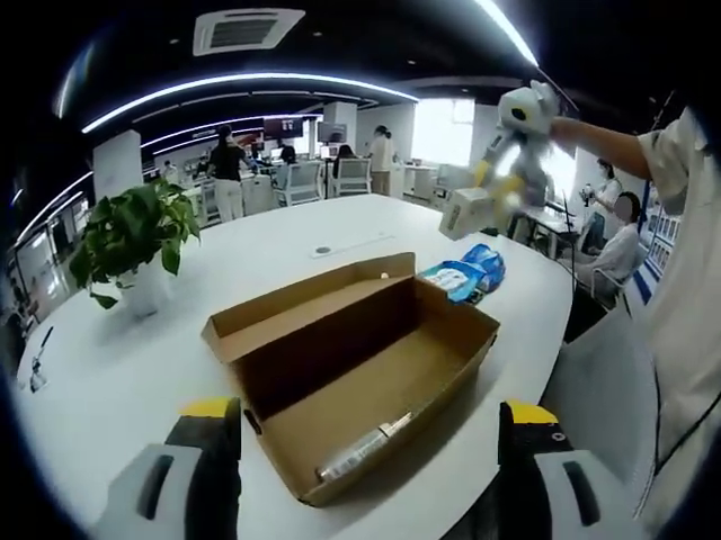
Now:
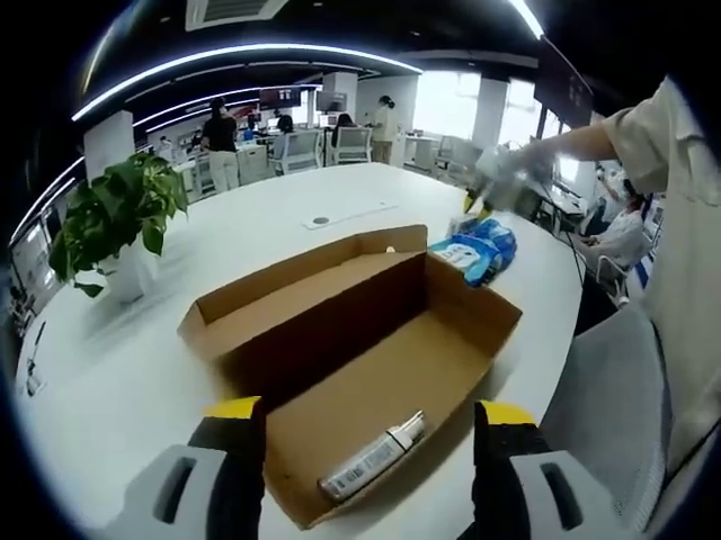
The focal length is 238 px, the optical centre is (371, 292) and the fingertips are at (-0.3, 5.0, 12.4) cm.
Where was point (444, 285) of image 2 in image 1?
[431, 304]
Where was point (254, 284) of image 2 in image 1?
[262, 304]
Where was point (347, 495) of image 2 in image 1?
[342, 480]
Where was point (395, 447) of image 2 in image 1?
[386, 441]
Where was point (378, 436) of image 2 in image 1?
[370, 431]
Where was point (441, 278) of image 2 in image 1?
[428, 299]
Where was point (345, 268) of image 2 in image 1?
[343, 291]
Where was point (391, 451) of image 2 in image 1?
[382, 445]
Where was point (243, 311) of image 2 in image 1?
[253, 327]
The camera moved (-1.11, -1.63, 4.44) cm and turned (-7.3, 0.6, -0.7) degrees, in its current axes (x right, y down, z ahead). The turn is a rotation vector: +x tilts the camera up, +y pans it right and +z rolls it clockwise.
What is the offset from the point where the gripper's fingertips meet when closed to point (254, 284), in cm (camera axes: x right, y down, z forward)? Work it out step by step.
Match in image 1: (262, 304)
Lens distortion: too large to triangulate
Depth ≈ 32.0 cm
Right of the camera ≈ -17.3 cm
Down from the camera ≈ -1.3 cm
Offset = (right, down, depth) − fingertips = (-17.3, -1.3, 32.0) − (-0.3, 5.0, 12.4) = (-17.0, -6.3, 19.6) cm
If I closed now, would that point be between the fingertips? no
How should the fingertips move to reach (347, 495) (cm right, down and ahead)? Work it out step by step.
Match in image 1: (342, 480)
Lens distortion: too large to triangulate
Depth ≈ 14.2 cm
Right of the camera ≈ -2.0 cm
Down from the camera ≈ 16.8 cm
Offset = (right, down, depth) − fingertips = (-2.0, 16.8, 14.2) − (-0.3, 5.0, 12.4) = (-1.7, 11.8, 1.8) cm
If I closed now, would that point be between the fingertips? no
